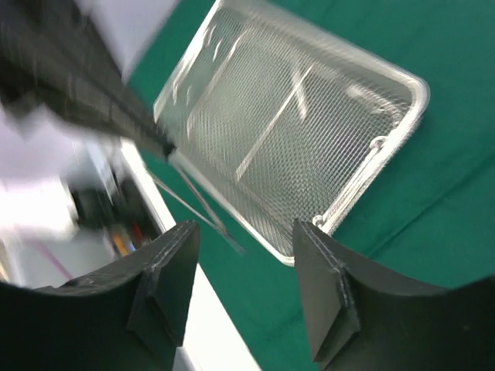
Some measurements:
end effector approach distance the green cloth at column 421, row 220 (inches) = 4.5
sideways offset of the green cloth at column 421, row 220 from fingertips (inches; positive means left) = -8.2
